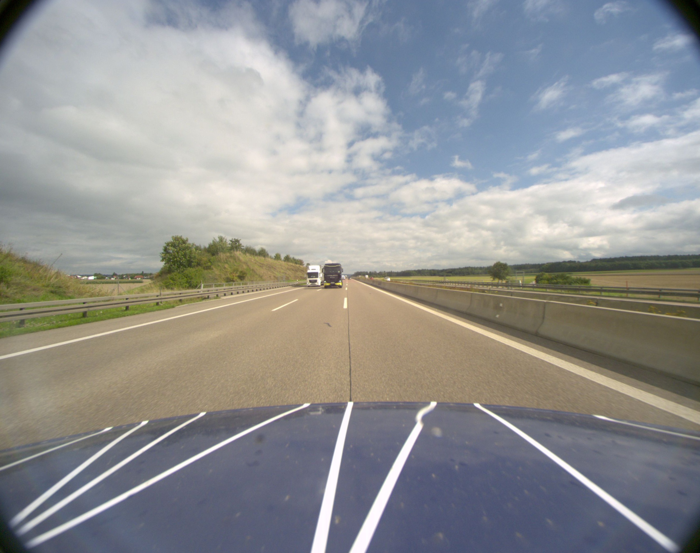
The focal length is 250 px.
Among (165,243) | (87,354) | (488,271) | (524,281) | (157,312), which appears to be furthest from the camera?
(488,271)

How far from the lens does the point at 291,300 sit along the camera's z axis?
59.9ft

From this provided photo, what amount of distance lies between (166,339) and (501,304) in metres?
10.1

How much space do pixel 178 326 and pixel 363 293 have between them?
632 inches

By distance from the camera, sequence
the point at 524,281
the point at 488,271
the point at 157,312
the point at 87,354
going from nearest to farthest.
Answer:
1. the point at 87,354
2. the point at 157,312
3. the point at 524,281
4. the point at 488,271

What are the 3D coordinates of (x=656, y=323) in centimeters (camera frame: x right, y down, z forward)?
(637, 93, 514)

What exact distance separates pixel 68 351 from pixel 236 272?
43.3 meters

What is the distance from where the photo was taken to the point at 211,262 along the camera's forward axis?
50.3m

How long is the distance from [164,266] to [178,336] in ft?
182

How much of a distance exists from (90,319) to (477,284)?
153 feet

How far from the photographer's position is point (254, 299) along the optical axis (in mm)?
20158

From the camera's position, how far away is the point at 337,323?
8868 mm

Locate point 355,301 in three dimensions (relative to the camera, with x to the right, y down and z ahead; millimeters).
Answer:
(287, 1473, 16198)

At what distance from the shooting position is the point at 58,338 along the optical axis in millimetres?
7859

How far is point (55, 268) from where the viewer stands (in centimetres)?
1605

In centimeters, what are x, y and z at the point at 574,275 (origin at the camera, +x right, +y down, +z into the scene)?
(4953, -79, 5456)

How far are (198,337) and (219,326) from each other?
1.67 metres

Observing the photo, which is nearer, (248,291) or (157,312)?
(157,312)

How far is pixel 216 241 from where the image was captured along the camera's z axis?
56501 millimetres

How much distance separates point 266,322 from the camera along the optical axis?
9493 millimetres

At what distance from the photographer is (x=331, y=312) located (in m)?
11.8

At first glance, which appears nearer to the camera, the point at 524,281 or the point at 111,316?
the point at 111,316

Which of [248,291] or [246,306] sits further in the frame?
[248,291]
